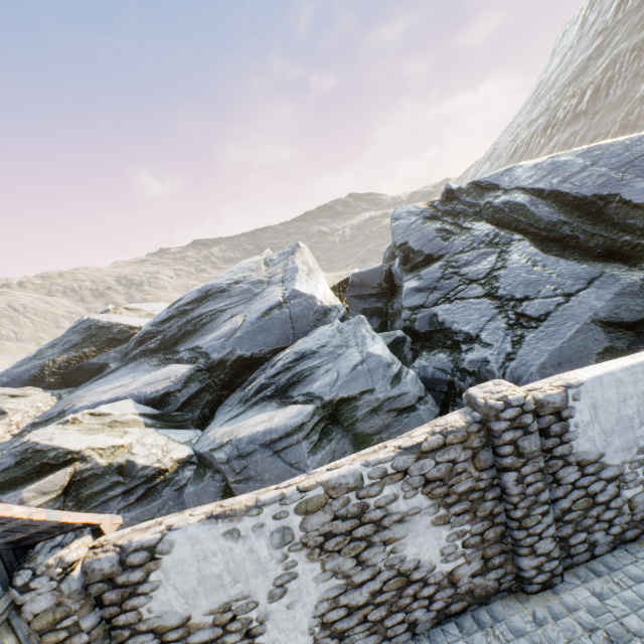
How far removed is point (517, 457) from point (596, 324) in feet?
15.5

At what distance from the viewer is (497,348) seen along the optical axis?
7977 millimetres

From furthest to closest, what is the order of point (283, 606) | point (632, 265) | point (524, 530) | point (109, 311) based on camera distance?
point (109, 311)
point (632, 265)
point (524, 530)
point (283, 606)

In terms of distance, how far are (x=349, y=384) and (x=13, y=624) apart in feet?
21.7

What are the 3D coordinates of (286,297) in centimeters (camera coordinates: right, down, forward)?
(-154, -106, 1390)

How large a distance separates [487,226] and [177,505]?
13.4m

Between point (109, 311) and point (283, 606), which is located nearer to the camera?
point (283, 606)

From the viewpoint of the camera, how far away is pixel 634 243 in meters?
8.59

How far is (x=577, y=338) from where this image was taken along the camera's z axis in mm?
7195

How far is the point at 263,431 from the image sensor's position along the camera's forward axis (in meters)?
7.89

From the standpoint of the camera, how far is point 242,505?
4.26 m

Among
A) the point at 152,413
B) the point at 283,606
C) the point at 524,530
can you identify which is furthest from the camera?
the point at 152,413

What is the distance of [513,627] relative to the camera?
4.64 m

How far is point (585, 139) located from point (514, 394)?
8049 cm

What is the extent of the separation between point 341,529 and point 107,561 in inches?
117

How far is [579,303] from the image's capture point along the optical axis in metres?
7.55

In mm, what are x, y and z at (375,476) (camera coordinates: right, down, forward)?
(737, 2114, 4406)

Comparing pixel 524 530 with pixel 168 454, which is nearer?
pixel 524 530

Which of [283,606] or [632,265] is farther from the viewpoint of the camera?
[632,265]

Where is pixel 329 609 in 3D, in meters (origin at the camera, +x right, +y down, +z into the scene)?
(0.11, 4.08, 4.57)

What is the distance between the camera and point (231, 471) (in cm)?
782

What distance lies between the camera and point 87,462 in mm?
8625

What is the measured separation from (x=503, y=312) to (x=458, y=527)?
19.3ft
